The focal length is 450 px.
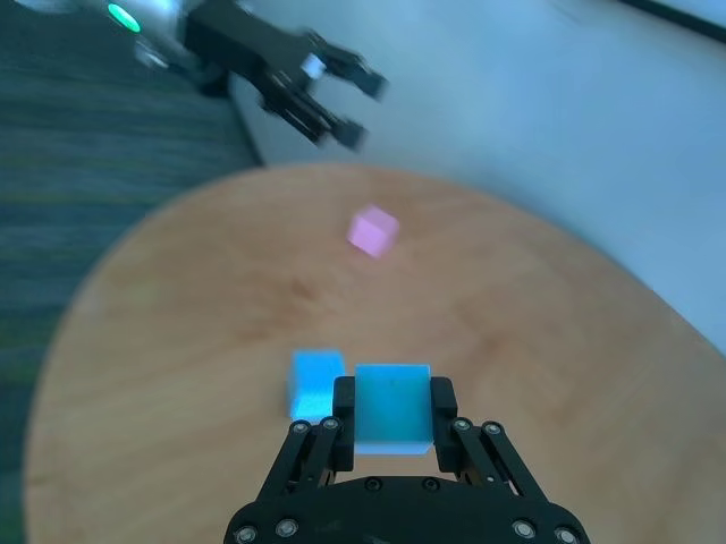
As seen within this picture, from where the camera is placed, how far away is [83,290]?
0.301 meters

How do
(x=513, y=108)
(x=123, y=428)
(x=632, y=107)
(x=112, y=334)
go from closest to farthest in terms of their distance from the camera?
(x=123, y=428) → (x=112, y=334) → (x=632, y=107) → (x=513, y=108)

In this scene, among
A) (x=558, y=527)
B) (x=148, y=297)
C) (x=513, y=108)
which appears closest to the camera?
(x=558, y=527)

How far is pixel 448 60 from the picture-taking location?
79.8 centimetres

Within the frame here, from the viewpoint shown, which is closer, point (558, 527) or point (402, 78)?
point (558, 527)

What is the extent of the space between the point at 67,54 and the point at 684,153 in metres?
2.592

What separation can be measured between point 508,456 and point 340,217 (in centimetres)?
35.2

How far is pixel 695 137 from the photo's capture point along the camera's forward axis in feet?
1.550

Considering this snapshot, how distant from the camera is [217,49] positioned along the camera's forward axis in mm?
308

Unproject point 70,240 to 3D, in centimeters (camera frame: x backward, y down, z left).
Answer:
(-130.0, -9.9, 85.6)

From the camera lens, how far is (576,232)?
1.994 ft

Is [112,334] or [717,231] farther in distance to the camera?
[717,231]

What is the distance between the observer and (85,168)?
156.3 cm

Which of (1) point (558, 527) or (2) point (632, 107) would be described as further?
(2) point (632, 107)

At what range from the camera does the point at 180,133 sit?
1926 mm

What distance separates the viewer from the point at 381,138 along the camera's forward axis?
3.358 feet

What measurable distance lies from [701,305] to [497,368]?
29.2 centimetres

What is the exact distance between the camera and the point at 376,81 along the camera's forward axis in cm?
36.7

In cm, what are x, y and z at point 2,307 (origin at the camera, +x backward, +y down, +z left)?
(-108.5, 8.2, 88.2)

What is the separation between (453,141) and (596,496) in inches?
25.62

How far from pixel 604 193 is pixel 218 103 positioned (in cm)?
210.5

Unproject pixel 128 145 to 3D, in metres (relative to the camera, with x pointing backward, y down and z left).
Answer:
(-1.743, -0.506, 0.919)

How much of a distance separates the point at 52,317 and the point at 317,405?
3.690 feet
